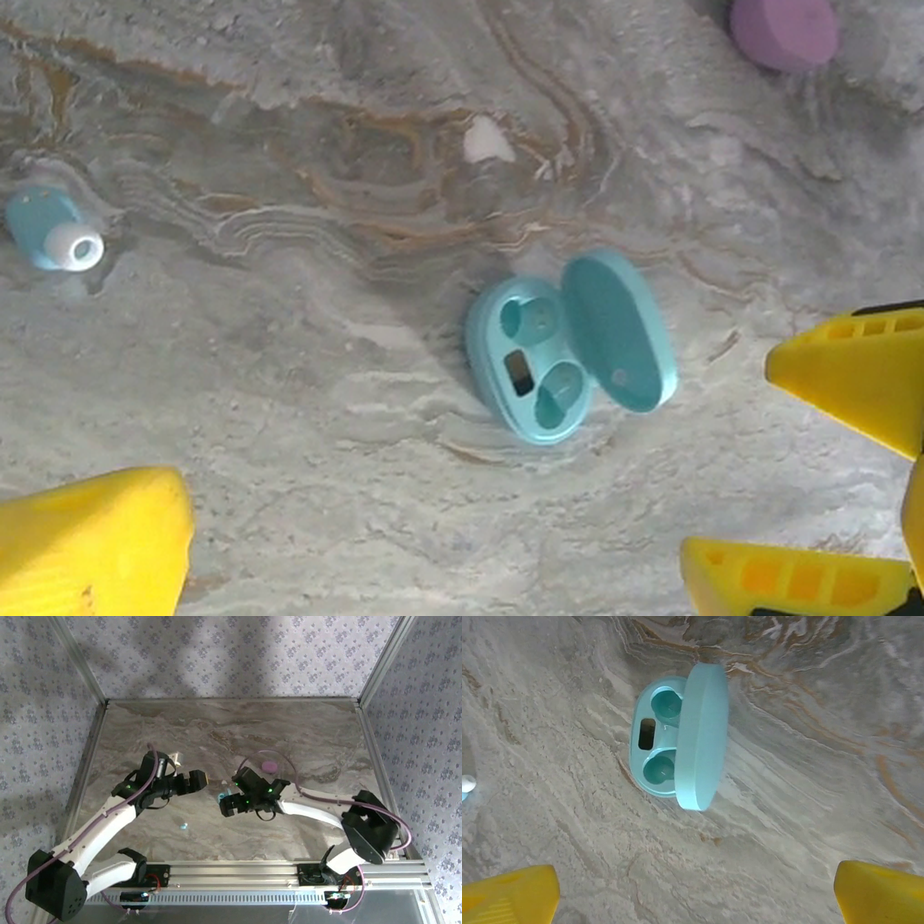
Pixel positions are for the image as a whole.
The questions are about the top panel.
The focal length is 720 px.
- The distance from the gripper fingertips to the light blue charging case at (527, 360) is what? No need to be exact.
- I estimate 6 inches.
